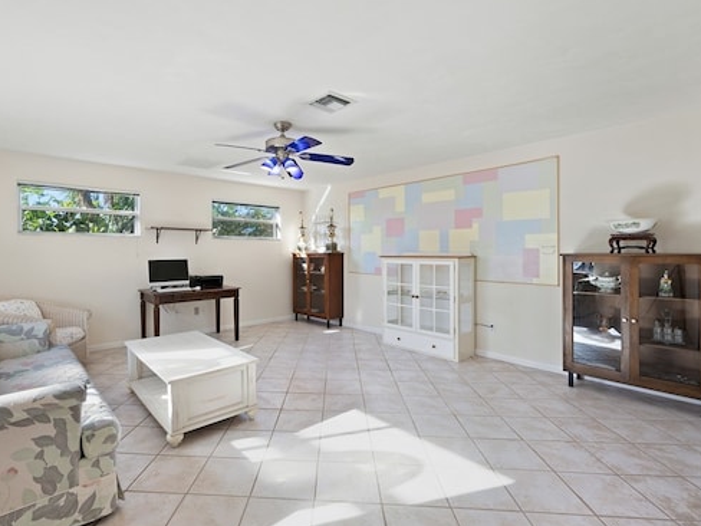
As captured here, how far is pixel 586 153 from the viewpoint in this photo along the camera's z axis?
12.0 feet

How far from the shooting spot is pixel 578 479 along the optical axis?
216cm

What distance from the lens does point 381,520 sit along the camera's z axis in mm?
1735

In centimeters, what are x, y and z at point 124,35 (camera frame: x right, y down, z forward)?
(-116, -116, 165)

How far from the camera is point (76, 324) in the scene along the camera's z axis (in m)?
3.67

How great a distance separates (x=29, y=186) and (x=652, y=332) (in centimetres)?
623

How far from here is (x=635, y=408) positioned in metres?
3.15

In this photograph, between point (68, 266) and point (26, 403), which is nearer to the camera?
point (26, 403)

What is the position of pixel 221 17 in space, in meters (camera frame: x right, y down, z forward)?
(-0.62, -1.16, 1.58)

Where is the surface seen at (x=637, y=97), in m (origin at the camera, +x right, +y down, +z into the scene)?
(2.05, -1.22, 2.84)

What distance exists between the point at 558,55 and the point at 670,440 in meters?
2.56

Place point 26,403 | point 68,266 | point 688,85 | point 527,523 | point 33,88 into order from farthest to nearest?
point 68,266, point 688,85, point 33,88, point 527,523, point 26,403

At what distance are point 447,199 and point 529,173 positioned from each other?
93 cm

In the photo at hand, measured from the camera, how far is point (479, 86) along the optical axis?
2508 millimetres

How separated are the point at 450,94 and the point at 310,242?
405cm

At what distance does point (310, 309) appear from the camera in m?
5.96

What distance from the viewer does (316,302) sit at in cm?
591

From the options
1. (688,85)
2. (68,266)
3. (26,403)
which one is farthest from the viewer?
(68,266)

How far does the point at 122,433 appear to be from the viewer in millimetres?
2331

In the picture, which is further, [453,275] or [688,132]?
[453,275]

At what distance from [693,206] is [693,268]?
57cm

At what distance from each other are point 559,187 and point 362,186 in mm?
2570

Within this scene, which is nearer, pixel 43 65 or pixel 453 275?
pixel 43 65
